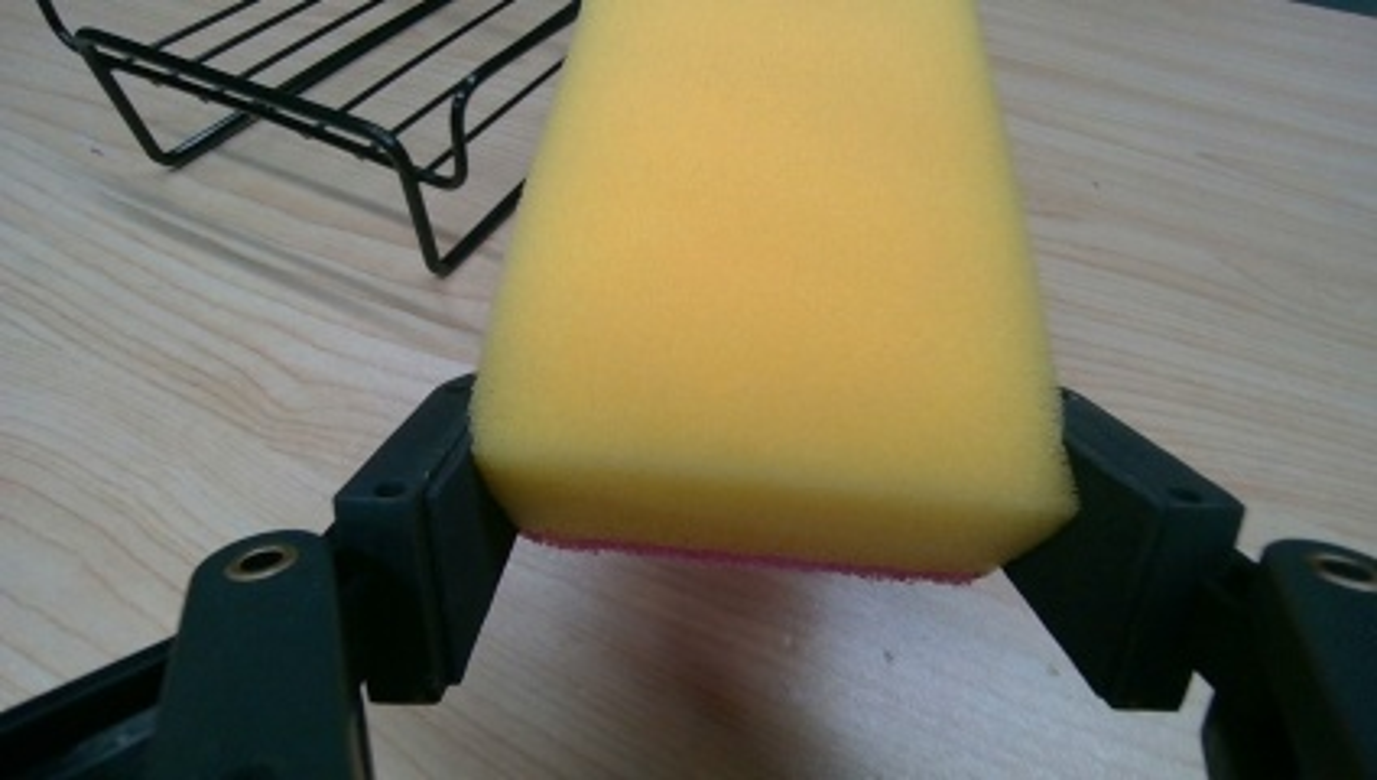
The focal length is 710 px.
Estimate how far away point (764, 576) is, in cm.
14.9
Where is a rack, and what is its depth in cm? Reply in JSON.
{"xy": [254, 53], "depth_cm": 27.1}
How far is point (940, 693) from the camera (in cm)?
13.6
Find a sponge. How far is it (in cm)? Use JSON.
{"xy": [768, 398], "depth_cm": 7.4}
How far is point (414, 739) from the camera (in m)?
0.13
